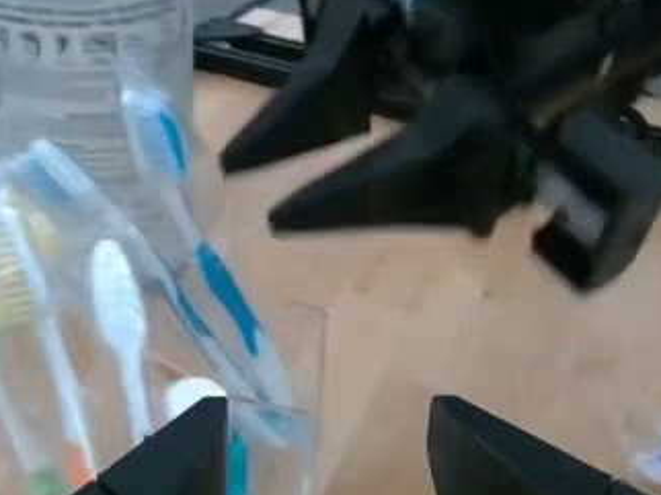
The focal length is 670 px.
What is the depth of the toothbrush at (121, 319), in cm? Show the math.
True size ≈ 4.5 cm
Edges: (97, 243), (147, 398)
Apparent size = √((147 − 97)² + (398 − 243)²) = 163 px
Depth = focal length × true size / apparent size = 670 × 4.5 / 163 = 18.5 cm
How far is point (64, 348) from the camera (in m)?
0.173
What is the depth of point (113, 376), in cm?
18.0
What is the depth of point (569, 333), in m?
0.394
